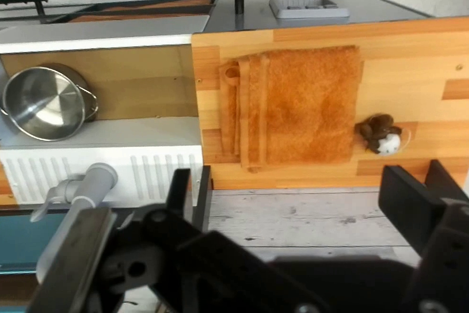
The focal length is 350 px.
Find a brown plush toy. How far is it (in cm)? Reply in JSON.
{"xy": [377, 130], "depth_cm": 47.9}
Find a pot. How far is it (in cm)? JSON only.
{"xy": [47, 102], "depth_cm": 56.4}
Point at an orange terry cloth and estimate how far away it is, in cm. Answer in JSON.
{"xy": [303, 80], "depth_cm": 46.1}
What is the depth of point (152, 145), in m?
0.527
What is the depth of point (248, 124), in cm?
49.6
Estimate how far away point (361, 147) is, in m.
0.513
